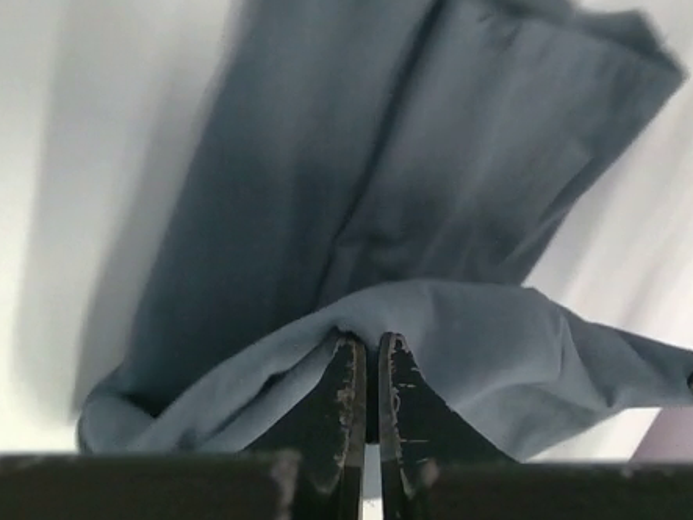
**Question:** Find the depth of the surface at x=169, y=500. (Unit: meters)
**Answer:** 0.032m

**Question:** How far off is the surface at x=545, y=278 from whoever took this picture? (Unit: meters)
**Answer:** 0.384m

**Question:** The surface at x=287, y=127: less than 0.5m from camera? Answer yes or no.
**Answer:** Yes

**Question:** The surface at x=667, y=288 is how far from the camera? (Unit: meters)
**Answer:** 0.523m

